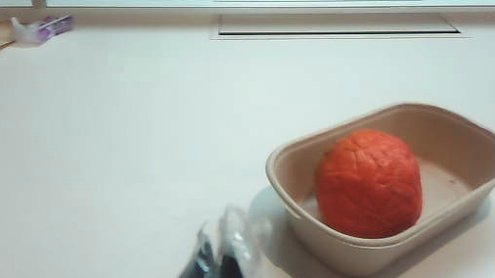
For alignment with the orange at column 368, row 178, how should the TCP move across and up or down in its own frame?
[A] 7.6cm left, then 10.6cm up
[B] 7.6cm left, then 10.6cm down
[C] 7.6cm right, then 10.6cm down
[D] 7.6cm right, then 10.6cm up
[C] 7.6cm right, then 10.6cm down
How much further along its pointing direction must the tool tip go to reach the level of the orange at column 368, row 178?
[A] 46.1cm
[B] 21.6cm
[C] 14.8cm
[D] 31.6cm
[C] 14.8cm
